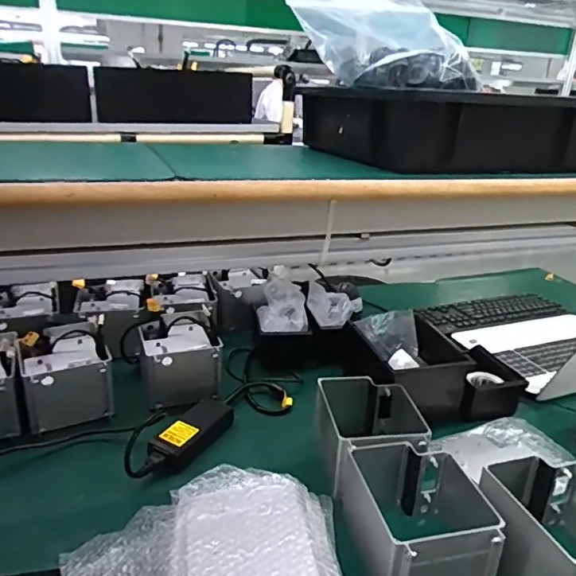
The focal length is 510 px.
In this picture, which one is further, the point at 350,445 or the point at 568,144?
the point at 350,445

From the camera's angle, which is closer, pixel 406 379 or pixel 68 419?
pixel 68 419

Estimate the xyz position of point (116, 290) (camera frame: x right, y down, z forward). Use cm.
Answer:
(-34.5, 0.6, 102.4)

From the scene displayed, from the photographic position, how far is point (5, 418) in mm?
727

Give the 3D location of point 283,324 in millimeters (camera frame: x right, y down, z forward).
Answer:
(-8, 68, 940)

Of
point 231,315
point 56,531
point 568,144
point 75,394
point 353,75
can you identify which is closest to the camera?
point 353,75

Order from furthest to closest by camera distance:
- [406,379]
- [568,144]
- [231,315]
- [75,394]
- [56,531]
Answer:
[231,315]
[406,379]
[75,394]
[56,531]
[568,144]

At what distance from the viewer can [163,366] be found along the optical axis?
2.635 feet

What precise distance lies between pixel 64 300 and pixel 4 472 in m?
0.331

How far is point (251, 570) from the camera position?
0.501 meters

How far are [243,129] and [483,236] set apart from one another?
66.2cm

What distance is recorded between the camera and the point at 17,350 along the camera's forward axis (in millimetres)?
773

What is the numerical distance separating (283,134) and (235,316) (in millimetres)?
440

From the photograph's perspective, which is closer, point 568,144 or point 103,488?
point 568,144

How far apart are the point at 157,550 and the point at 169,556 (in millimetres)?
21

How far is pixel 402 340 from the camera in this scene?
0.904m

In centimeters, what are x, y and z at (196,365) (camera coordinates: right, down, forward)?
(-14.9, 12.6, 82.7)

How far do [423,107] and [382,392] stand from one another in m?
0.435

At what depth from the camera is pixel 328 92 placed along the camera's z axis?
58.1cm

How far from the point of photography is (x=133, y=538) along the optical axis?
1.819ft

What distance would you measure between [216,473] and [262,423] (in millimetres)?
205

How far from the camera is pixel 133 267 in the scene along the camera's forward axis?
450 millimetres

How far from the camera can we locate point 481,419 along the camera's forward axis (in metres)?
0.837
